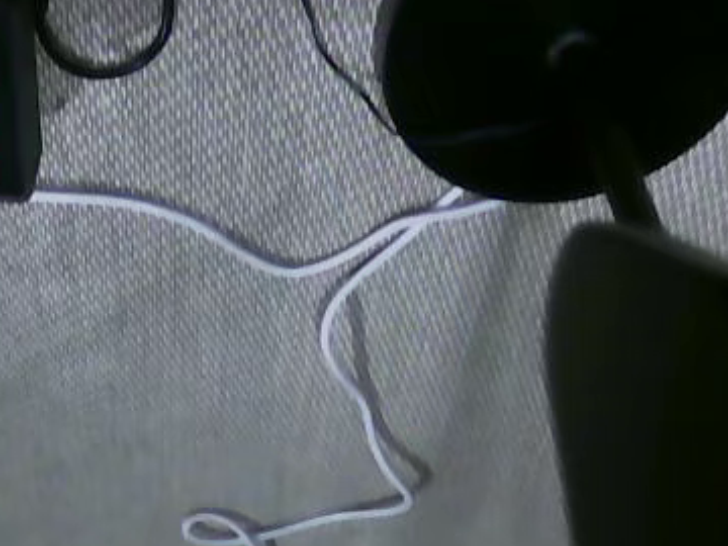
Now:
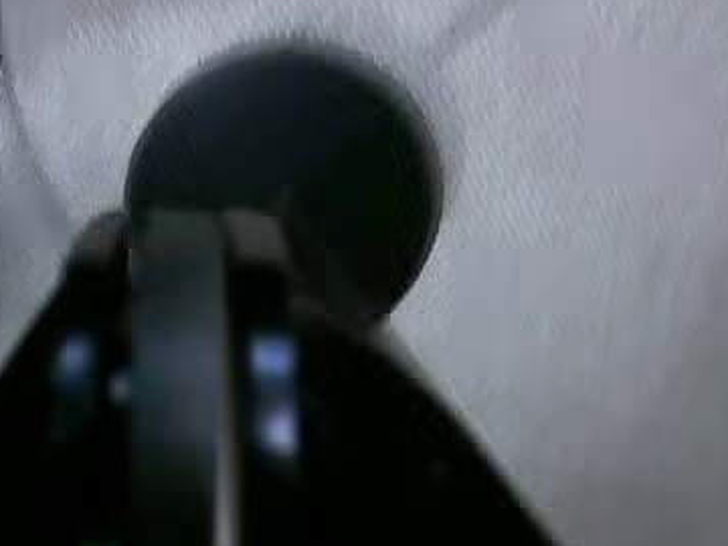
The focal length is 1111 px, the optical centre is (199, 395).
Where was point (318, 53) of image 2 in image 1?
out of view
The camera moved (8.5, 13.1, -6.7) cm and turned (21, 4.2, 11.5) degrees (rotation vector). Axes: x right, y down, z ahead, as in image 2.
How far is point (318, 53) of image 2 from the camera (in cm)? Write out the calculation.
Match in image 1: out of view, so can't triangulate
Depth ≈ 71.6 cm
